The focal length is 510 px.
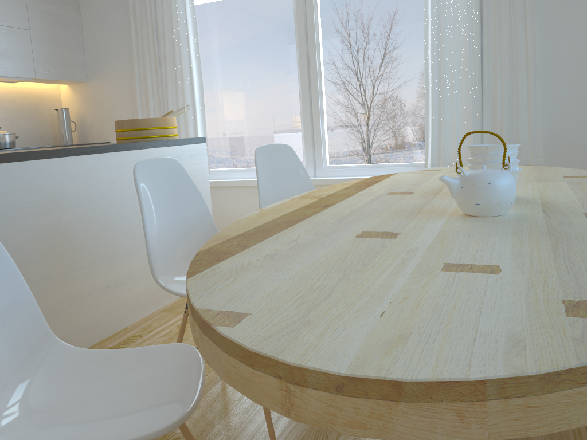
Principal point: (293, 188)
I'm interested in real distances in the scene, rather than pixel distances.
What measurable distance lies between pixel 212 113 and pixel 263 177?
7.62 ft

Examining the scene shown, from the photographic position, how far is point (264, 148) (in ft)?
8.16

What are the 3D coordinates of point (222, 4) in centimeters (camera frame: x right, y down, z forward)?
(-61, -160, 440)

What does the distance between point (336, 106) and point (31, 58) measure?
270 cm

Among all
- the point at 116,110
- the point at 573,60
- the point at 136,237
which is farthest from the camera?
the point at 116,110

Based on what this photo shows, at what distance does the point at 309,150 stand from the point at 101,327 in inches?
89.4

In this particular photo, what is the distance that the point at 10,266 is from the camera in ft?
3.73

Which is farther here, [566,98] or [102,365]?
[566,98]

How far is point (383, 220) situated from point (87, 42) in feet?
14.9

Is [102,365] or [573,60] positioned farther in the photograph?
[573,60]

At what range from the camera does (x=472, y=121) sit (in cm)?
349

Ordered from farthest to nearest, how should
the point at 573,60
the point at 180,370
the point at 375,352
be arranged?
the point at 573,60
the point at 180,370
the point at 375,352

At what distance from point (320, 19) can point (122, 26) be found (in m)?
1.95

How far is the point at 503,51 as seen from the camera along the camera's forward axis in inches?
134

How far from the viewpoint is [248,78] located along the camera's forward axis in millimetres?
4402

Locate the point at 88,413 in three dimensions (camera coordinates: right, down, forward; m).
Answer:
(-0.40, 0.44, 1.00)

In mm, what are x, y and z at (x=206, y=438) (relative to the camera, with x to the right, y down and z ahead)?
(-280, 808, 1636)

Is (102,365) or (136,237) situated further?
(136,237)

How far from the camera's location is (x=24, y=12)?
14.4 ft

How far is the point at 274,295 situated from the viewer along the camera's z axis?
77 cm

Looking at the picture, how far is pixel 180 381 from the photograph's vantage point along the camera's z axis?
1.06 m

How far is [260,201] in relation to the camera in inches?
93.1

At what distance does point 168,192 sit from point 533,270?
1352mm
